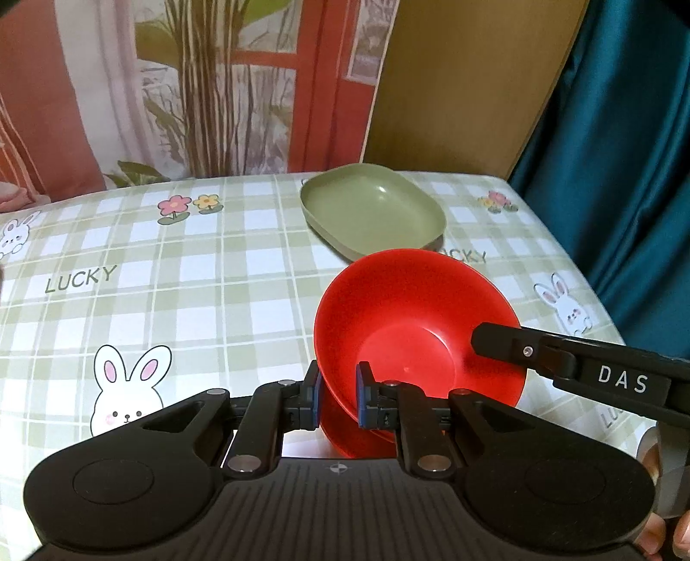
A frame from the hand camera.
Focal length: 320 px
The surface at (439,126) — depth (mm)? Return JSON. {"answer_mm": 421}
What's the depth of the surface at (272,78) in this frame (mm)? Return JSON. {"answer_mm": 308}
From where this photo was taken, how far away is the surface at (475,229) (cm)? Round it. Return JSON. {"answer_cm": 39}
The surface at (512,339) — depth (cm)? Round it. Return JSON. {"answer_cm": 15}
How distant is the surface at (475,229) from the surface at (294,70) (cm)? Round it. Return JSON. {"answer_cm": 29}
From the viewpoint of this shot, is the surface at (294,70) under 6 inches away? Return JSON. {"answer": false}
